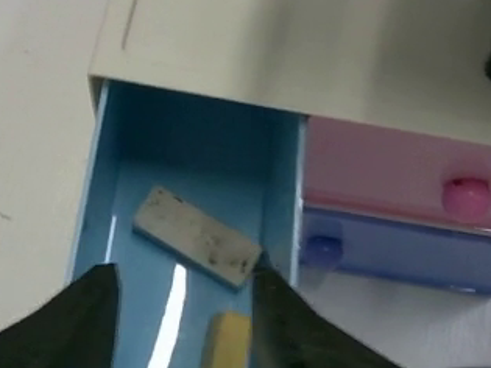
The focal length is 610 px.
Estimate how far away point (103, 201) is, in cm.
24.6
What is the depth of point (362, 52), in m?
0.23
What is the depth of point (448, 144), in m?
0.22
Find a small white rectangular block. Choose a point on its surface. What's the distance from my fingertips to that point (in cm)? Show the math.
Where the fingertips would meet: pixel (179, 281), depth ≈ 14.9 cm
Small white rectangular block: pixel (206, 242), depth ≈ 26.0 cm
Forward = object depth − fingertip depth = 26.0 − 14.9 = 11.1 cm
Right of the fingertips ≈ 0.7 cm
Down from the fingertips ≈ -0.3 cm
Straight-line distance = √(forward² + right² + down²) = √(11.1² + 0.7² + (-0.3)²) = 11.1 cm
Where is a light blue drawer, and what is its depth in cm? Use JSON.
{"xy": [226, 156], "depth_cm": 28.0}
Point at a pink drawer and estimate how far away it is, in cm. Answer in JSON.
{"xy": [379, 172], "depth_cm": 24.4}
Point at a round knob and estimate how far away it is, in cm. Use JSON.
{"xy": [466, 195], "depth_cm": 24.4}
